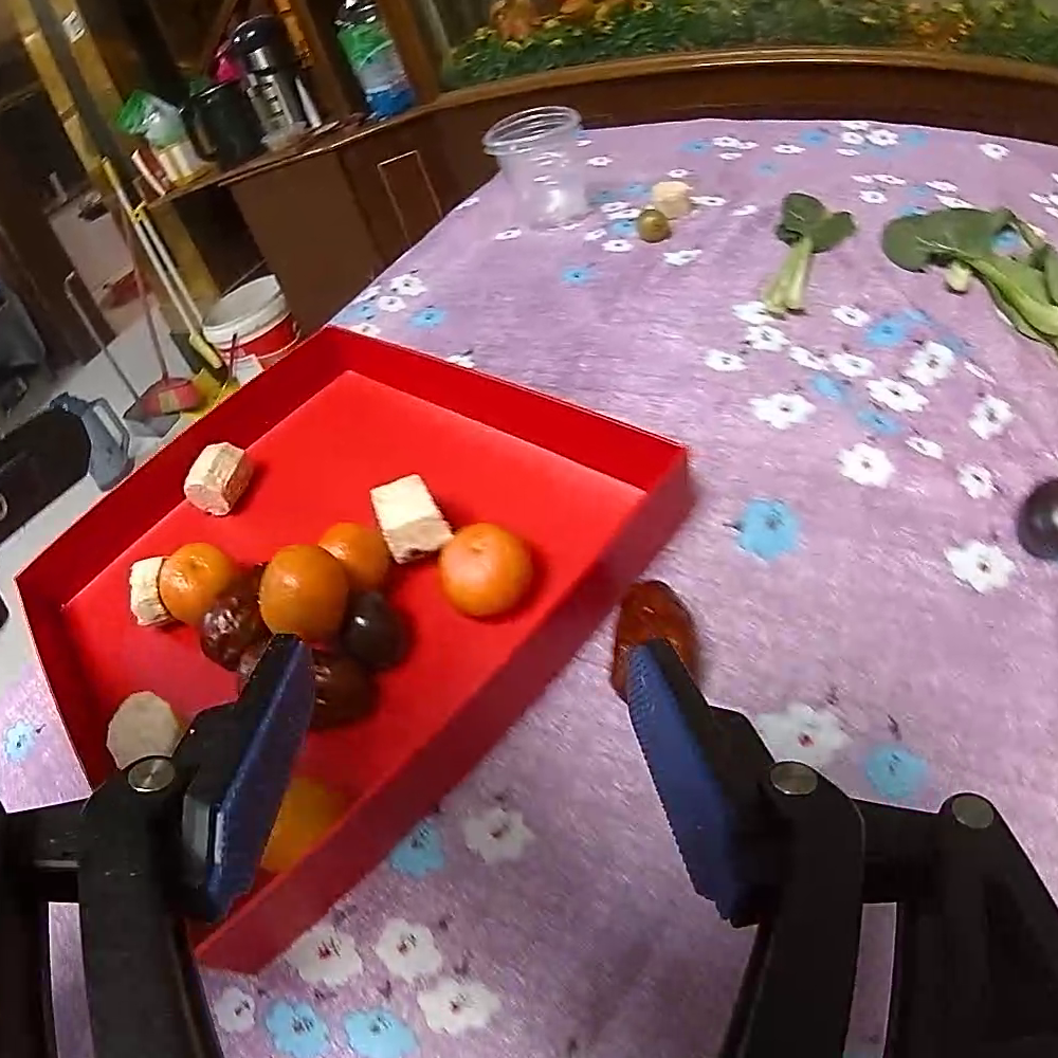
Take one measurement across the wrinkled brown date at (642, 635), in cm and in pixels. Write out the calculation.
Actual span ≈ 2.5 cm
Opposite edges: (613, 644), (692, 622)
Apparent span = √((692 − 613)² + (644 − 622)²) = 82 px
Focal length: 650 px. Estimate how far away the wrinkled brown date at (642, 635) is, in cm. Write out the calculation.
Depth = focal length × actual span / apparent span = 650 × 2.5 / 82 = 19.8 cm
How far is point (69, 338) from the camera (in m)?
3.184
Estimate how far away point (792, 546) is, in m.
0.216
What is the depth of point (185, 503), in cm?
33.7
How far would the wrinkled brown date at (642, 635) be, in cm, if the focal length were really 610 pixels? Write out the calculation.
Depth = focal length × actual span / apparent span = 610 × 2.5 / 82 = 18.6 cm
